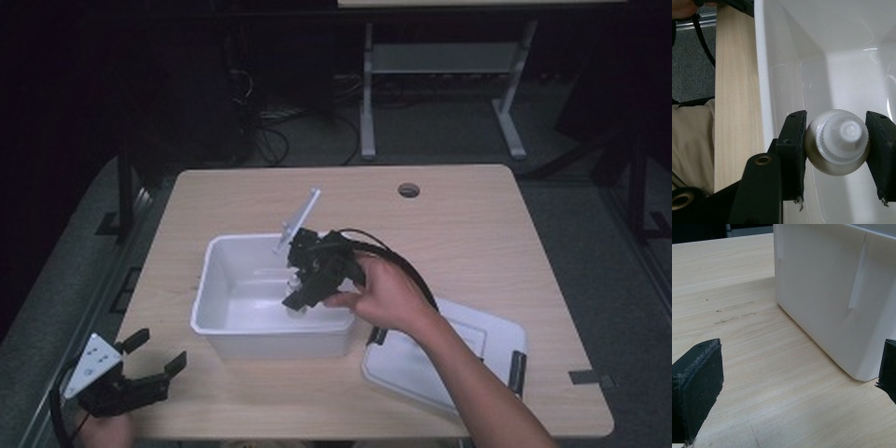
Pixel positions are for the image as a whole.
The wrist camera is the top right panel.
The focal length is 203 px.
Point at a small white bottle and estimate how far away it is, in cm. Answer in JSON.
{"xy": [837, 147], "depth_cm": 8.3}
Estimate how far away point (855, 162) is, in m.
0.087
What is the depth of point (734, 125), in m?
0.273
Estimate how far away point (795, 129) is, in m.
0.086
